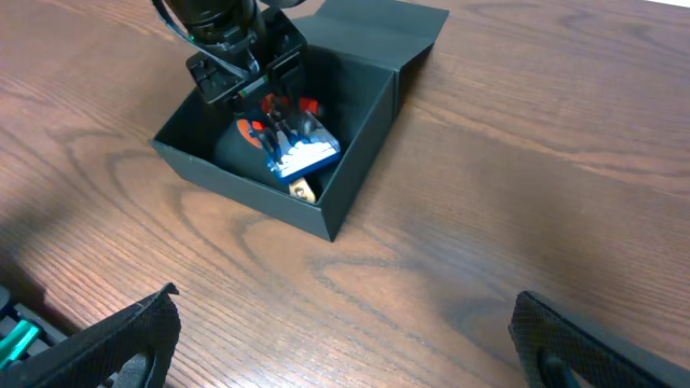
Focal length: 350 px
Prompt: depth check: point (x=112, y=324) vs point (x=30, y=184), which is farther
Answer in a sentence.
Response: That's point (x=30, y=184).

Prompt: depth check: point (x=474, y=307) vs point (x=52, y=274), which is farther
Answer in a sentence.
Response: That's point (x=52, y=274).

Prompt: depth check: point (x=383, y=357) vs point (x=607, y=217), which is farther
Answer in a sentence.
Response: That's point (x=607, y=217).

